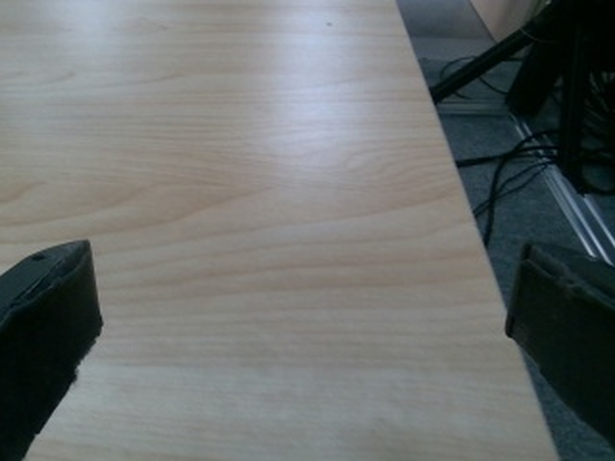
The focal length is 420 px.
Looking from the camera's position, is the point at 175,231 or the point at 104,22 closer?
the point at 175,231

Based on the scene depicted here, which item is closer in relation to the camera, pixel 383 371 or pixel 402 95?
pixel 383 371

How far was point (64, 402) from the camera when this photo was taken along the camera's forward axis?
12.5 cm

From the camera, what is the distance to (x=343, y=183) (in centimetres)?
19.6

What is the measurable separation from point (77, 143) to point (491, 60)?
4.350ft

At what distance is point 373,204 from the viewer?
0.19m

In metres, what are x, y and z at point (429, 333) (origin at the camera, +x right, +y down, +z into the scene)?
(0.042, 0.036, 0.151)

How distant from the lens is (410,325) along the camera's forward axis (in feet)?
0.50

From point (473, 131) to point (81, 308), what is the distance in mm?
1393

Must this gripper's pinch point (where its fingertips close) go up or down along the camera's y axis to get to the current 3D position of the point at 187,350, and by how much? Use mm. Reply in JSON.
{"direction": "down", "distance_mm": 35}

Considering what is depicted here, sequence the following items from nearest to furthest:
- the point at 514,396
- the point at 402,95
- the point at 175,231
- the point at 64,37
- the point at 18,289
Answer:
the point at 18,289
the point at 514,396
the point at 175,231
the point at 402,95
the point at 64,37

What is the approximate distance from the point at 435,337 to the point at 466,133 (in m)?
1.28

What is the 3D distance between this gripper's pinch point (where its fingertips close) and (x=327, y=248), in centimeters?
5.9

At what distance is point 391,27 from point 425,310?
22.5cm

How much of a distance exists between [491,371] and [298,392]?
64 mm

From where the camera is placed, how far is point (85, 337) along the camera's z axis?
0.256 ft

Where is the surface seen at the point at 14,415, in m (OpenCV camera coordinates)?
(-0.044, 0.028, 0.058)

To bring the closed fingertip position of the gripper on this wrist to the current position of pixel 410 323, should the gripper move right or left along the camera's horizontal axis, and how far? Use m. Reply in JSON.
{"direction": "right", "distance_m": 0.038}

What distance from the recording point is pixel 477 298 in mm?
161

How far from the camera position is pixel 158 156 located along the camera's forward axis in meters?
0.20

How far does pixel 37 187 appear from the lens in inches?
7.20

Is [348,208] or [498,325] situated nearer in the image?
[498,325]

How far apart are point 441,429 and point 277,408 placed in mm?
50

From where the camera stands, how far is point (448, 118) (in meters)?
1.35

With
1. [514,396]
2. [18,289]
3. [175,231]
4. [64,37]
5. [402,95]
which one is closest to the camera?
[18,289]

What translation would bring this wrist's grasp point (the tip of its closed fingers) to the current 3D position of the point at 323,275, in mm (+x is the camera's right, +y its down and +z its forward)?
(8, 11, 50)

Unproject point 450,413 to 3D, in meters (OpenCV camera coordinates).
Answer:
(0.044, 0.057, 0.134)
